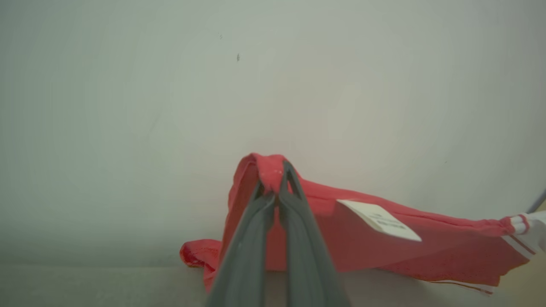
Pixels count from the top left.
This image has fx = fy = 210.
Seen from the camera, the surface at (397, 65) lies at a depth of 35.1 centimeters.
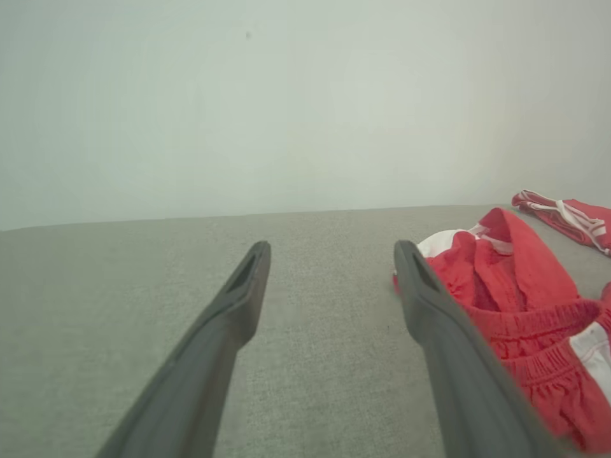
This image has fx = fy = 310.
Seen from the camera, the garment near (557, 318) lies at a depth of 18.4 centimeters.
